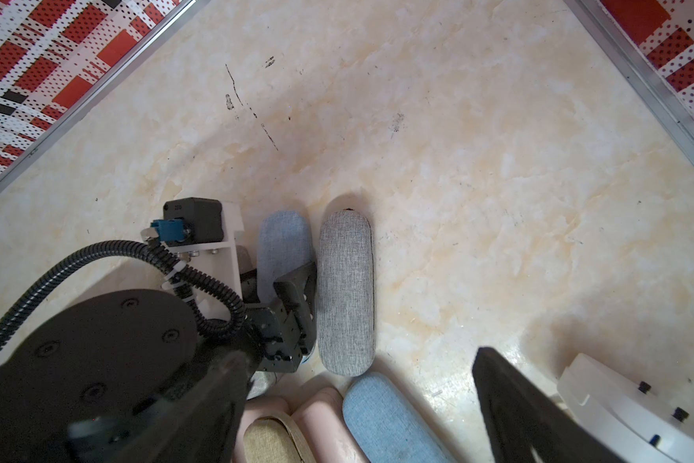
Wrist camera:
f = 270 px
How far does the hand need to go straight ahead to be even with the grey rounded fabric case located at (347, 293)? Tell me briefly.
Looks like 15.5 centimeters.
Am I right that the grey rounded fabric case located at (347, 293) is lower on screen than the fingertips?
No.
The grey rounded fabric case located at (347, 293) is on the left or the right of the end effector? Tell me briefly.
left
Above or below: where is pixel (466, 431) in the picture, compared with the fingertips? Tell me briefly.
Pixel (466, 431) appears below the fingertips in the picture.
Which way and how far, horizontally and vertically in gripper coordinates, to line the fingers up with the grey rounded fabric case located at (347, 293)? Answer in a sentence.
Move the gripper 1.4 centimeters left and 9.8 centimeters down.
